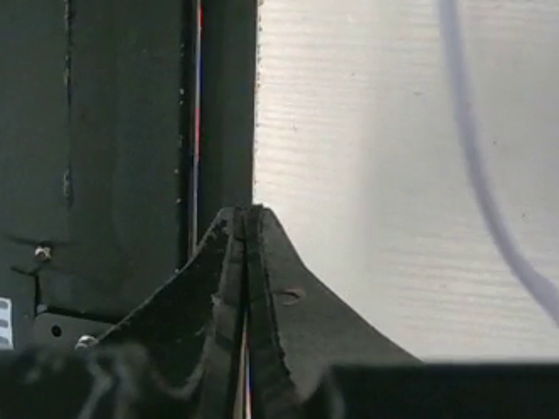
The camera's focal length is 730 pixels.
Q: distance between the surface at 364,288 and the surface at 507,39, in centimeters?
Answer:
12.4
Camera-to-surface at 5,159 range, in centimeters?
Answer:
37.7
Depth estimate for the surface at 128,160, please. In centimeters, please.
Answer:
35.7
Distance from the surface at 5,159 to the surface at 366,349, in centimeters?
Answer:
33.7
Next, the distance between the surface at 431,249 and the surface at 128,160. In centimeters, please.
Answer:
15.3
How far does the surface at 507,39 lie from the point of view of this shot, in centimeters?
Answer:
29.0
